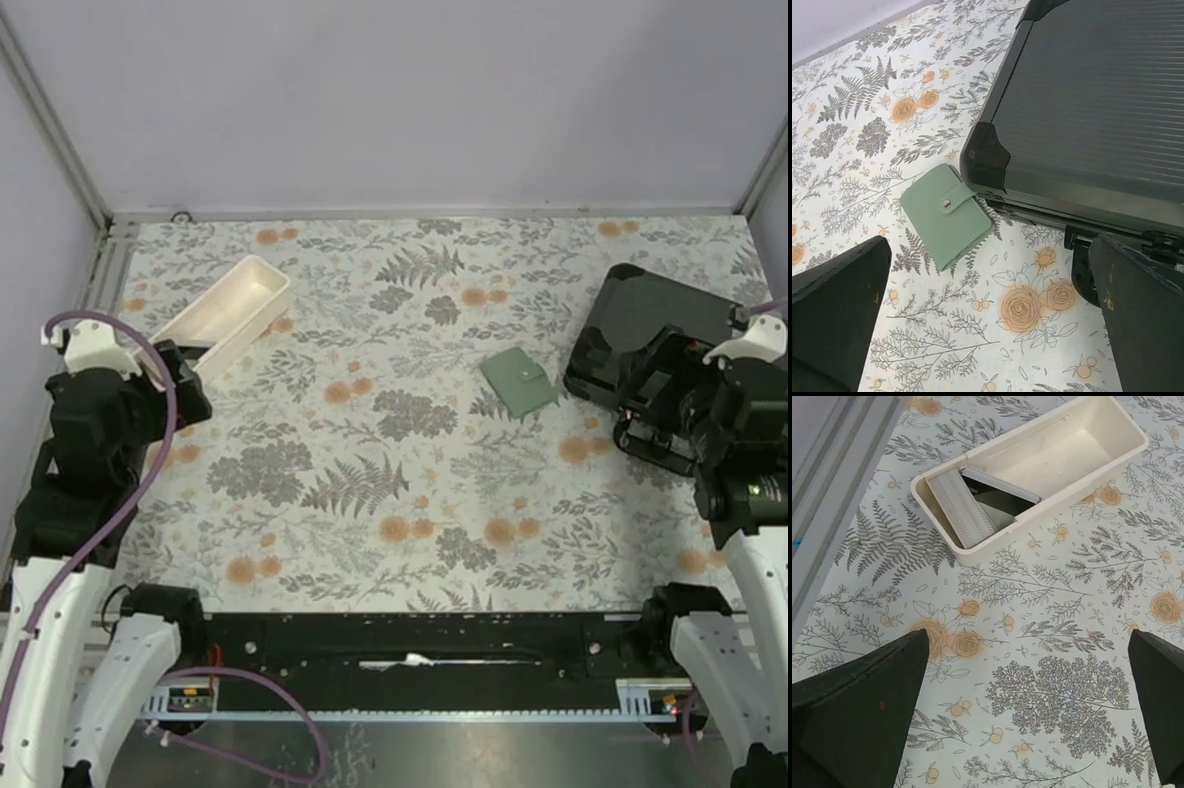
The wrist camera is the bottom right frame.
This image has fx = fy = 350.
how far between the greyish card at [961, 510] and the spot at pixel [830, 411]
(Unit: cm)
26.4
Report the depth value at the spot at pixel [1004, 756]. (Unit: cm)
34.4
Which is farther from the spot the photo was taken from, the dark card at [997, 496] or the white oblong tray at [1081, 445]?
white oblong tray
